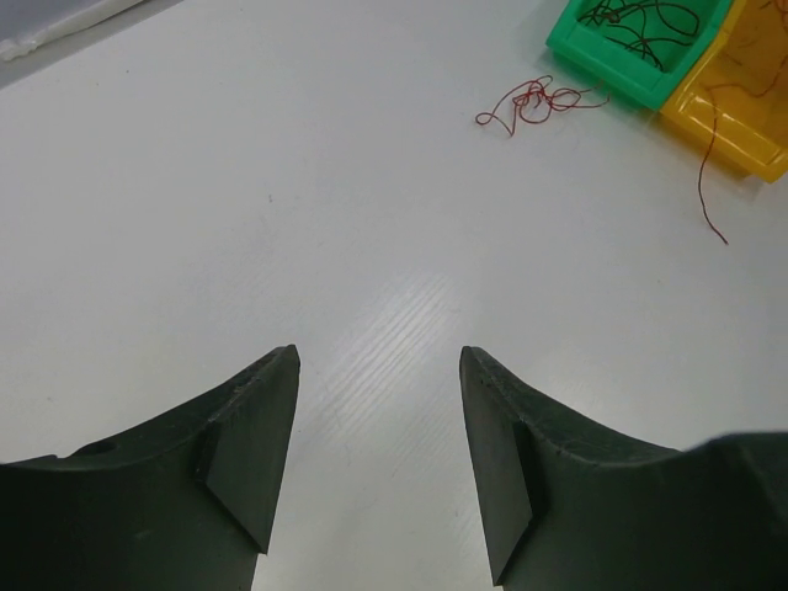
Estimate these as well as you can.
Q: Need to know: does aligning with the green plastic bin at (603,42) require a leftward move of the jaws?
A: no
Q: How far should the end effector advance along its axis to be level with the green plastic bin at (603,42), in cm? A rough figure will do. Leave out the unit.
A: 37
